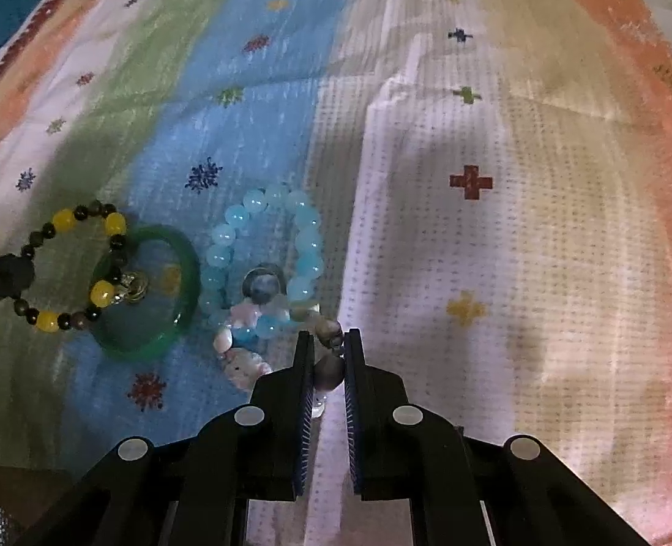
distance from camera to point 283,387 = 9 centimeters
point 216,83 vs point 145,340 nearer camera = Point 145,340
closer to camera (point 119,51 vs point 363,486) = Point 363,486
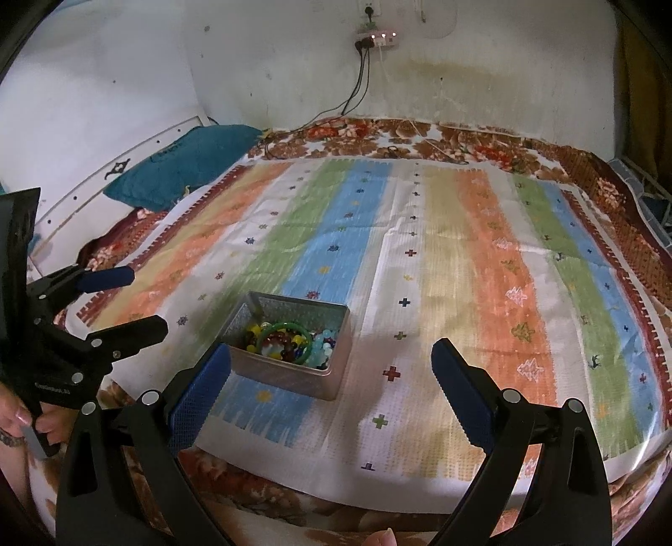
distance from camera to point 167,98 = 87 centimeters
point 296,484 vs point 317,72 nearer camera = Point 296,484
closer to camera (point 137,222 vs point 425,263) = Point 425,263
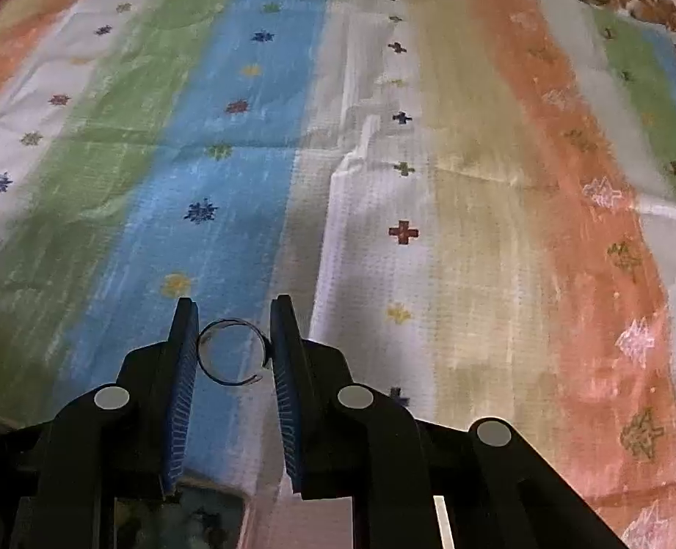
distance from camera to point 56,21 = 42 centimeters
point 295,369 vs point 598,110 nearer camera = Point 295,369
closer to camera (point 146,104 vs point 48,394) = Point 48,394
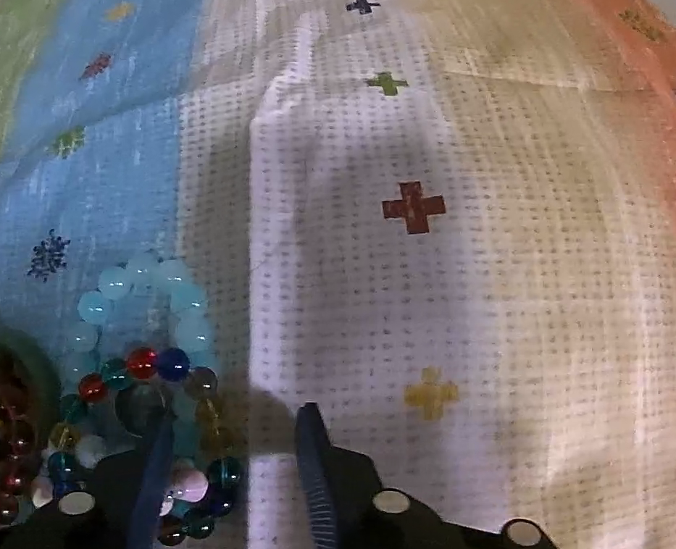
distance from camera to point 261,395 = 12 centimeters
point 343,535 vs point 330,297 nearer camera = Point 343,535
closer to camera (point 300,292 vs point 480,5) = Point 300,292
